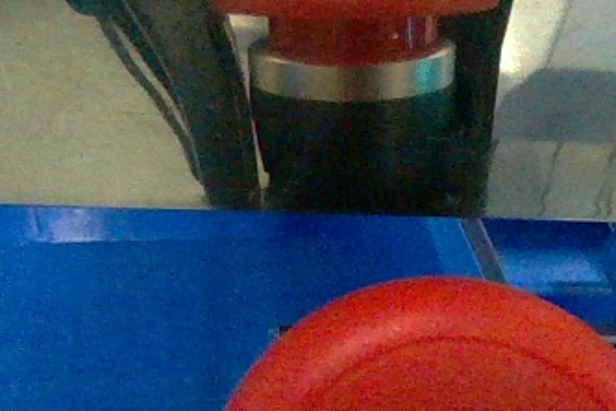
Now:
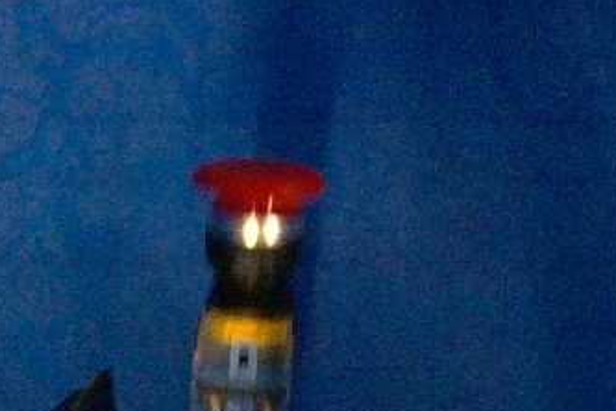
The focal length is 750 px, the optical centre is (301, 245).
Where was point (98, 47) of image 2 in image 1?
[6, 337]
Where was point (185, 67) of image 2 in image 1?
[62, 347]
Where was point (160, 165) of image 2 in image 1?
[44, 407]
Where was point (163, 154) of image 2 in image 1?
[47, 400]
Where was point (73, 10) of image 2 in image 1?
out of view
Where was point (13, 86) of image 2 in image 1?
out of view
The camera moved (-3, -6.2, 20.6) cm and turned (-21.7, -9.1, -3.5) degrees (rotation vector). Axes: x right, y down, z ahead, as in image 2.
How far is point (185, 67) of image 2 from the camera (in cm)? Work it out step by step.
Match in image 1: (62, 347)
Lens distortion: small
Without the rotation = (62, 347) rotated by (21.7, 9.1, 3.5) degrees = (188, 49)
Parallax in y = 49 - 67 = -18 px
Pixels from centre = 49 - 245 = -196 px
Depth = (focal length * move down - pixels from centre * move ahead) / parallax = (750 * (-6.2) - (-196) * 20.6) / (-18) = (-4650 - (-4037.6)) / (-18) = -612.4 / (-18) = 34.0 cm
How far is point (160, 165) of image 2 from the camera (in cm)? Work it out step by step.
Match in image 1: (44, 407)
Lens distortion: small
Without the rotation = (44, 407) rotated by (21.7, 9.1, 3.5) degrees = (173, 106)
Parallax in y = 106 - 165 = -59 px
Pixels from centre = 106 - 245 = -139 px
Depth = (focal length * move down - pixels from centre * move ahead) / parallax = (750 * (-6.2) - (-139) * 20.6) / (-59) = (-4650 - (-2863.4)) / (-59) = -1786.6 / (-59) = 30.3 cm
